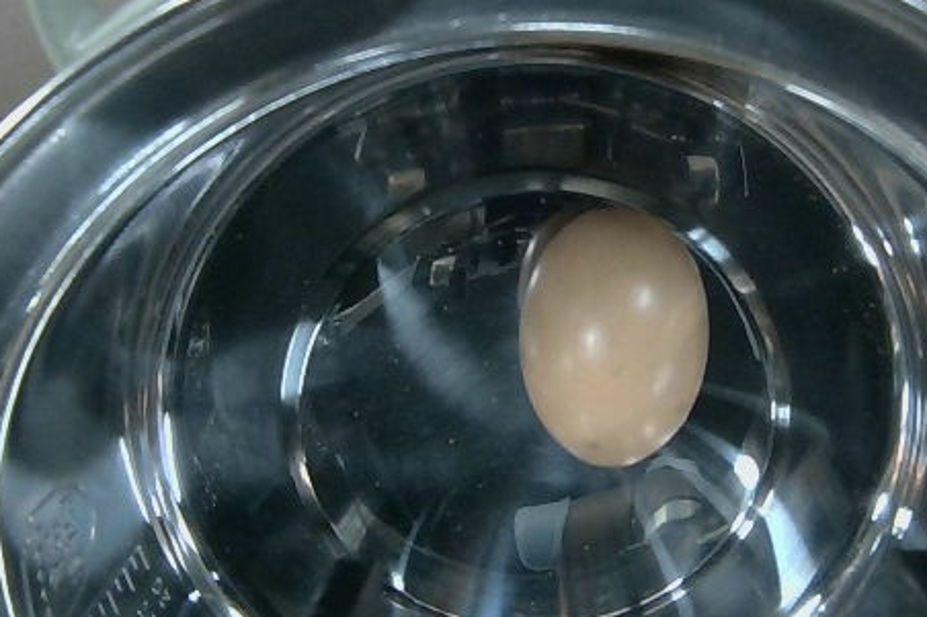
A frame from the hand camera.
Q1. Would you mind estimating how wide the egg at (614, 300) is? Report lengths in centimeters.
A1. 4.9 centimeters.

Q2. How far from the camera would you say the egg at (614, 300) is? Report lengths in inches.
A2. 9.3 inches.

